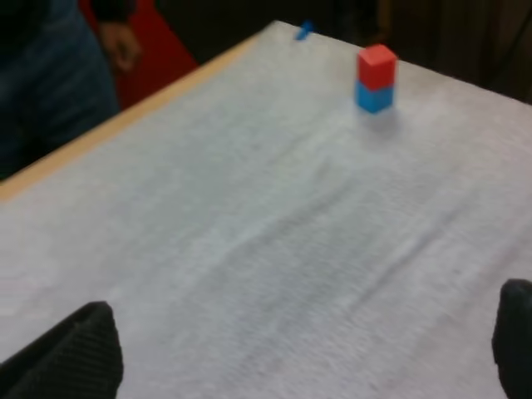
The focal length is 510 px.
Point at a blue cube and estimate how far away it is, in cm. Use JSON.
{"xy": [374, 101], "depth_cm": 69.8}
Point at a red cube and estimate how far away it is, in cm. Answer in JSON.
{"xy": [377, 60], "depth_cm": 66.2}
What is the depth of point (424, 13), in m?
1.831
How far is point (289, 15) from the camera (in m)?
1.360
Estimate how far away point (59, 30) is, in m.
0.746
